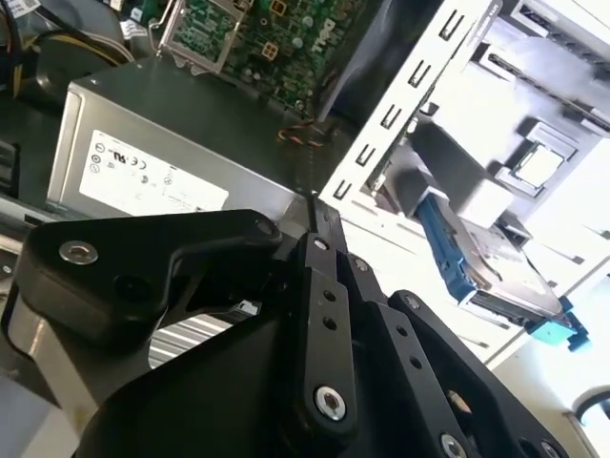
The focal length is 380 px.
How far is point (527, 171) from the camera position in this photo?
356 millimetres

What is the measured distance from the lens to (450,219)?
325 millimetres

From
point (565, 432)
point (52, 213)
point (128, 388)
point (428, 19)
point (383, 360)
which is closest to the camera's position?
point (128, 388)

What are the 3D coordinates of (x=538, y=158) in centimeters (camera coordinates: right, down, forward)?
(22.0, -6.5, 34.9)

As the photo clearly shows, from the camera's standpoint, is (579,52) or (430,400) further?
(579,52)

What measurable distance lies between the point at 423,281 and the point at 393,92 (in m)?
0.32

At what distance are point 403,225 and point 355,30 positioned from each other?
230 mm

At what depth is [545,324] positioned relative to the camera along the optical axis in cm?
26.8

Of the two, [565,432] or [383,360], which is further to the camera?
[565,432]

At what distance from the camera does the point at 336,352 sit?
74 mm

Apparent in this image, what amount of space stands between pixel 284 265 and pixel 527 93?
0.32 meters

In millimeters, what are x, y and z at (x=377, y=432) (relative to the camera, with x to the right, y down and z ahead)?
(14, 38, 69)

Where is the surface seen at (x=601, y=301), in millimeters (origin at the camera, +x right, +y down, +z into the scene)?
(1206, 294, 1509)

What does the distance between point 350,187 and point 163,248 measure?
130 mm

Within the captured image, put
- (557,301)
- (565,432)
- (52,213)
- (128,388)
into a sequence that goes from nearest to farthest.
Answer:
(128,388), (52,213), (557,301), (565,432)

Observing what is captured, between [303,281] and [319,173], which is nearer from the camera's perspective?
[303,281]

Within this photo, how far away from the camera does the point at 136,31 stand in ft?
1.00

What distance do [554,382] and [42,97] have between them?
88.00 inches

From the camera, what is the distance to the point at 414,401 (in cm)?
6.9

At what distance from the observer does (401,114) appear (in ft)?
0.58

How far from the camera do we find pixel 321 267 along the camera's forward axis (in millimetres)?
105

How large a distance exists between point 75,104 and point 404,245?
1.108 feet

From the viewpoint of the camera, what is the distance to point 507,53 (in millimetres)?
303
